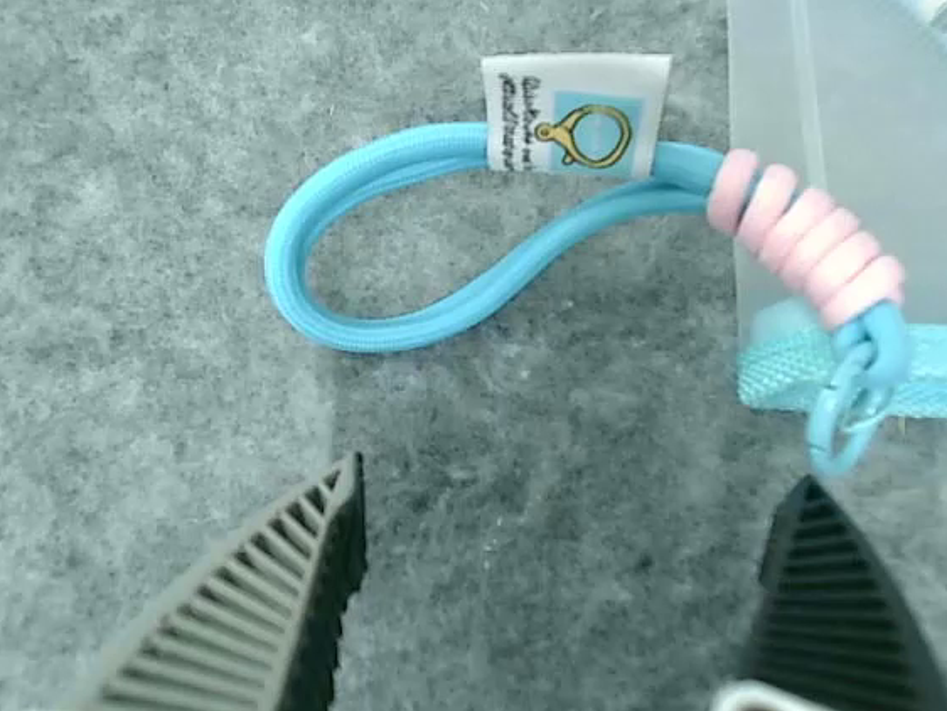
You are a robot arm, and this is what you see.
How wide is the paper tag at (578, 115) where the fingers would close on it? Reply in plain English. I'd put it at 0.026 metres.
